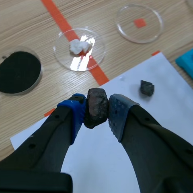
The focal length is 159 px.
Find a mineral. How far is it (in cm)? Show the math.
Position in the image: (96, 112)
Opposite edges: (86, 107), (108, 109)
Span in pixels = √((108 - 86)² + (109 - 107)²) = 22 px
Physical span ≈ 1.8 cm
Depth = focal length × physical span / span in pixels = 159 × 1.8 / 22 = 13.0 cm
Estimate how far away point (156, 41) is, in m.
0.298
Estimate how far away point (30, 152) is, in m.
0.073
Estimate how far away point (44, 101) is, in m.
0.256
